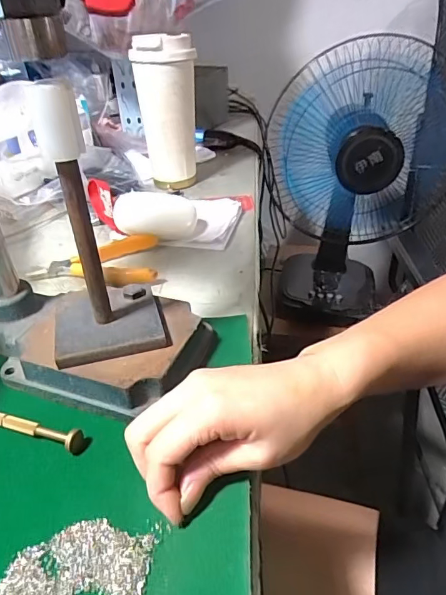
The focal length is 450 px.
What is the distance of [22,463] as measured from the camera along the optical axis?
0.941 feet

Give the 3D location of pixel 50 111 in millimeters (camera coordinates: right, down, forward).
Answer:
(-96, -103, 249)

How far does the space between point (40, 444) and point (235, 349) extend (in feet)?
0.53

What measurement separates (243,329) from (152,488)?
0.584 ft

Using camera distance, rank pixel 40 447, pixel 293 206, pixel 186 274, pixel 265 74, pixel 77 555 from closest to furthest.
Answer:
1. pixel 77 555
2. pixel 40 447
3. pixel 186 274
4. pixel 293 206
5. pixel 265 74

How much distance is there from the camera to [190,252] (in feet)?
1.70

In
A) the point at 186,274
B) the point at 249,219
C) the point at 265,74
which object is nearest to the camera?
the point at 186,274

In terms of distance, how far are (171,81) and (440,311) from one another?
0.44 metres

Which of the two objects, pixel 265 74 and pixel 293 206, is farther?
pixel 265 74

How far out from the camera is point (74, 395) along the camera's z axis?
0.32m

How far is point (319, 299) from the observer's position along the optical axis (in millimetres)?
908

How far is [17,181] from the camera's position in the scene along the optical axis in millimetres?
604

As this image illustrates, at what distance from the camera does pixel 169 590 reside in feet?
0.73

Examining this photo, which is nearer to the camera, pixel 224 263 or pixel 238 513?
pixel 238 513

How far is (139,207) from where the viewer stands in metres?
0.52

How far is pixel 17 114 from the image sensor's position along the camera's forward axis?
0.60m

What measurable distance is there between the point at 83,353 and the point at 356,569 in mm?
304

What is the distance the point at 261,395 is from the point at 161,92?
475 millimetres

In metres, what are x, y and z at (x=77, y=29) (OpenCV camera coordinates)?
(-0.212, -0.388, 0.657)

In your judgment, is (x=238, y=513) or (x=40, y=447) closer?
(x=238, y=513)

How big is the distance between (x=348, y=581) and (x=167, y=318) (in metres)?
0.28

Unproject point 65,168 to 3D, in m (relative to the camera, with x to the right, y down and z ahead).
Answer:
(-0.095, -0.077, 0.267)

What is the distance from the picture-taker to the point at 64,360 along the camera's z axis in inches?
12.22
